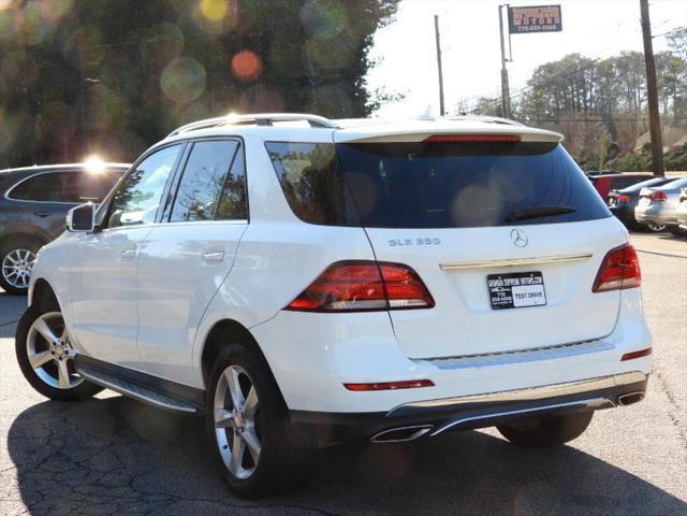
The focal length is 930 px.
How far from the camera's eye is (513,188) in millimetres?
4383

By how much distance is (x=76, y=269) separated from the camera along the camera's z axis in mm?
6121

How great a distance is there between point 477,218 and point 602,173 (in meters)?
37.1

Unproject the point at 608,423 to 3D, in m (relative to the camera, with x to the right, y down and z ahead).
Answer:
(1.64, 1.02, 5.78)

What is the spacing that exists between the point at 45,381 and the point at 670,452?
4.20 m

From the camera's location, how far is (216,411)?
181 inches

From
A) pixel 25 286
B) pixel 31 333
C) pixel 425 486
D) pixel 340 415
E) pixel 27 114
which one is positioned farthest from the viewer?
pixel 27 114

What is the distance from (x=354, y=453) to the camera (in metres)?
5.21

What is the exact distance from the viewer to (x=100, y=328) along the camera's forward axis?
5.83 meters

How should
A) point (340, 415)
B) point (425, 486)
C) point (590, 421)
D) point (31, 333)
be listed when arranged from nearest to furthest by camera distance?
1. point (340, 415)
2. point (425, 486)
3. point (590, 421)
4. point (31, 333)

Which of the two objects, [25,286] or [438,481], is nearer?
[438,481]

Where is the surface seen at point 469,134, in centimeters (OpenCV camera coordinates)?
(59, -57, 436)

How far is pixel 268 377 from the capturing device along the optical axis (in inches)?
164

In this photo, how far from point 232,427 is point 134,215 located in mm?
1744

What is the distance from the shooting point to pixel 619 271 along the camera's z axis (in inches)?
177

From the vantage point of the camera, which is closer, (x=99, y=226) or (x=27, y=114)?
(x=99, y=226)

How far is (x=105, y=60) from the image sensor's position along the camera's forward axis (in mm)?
34094

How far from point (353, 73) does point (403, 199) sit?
36041 millimetres

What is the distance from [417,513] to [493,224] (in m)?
1.36

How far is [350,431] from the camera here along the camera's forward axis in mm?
3877

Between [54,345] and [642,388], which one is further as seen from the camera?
[54,345]

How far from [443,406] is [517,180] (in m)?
1.20

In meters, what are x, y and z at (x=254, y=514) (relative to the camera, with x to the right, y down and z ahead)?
(-0.41, 1.18, 4.29)
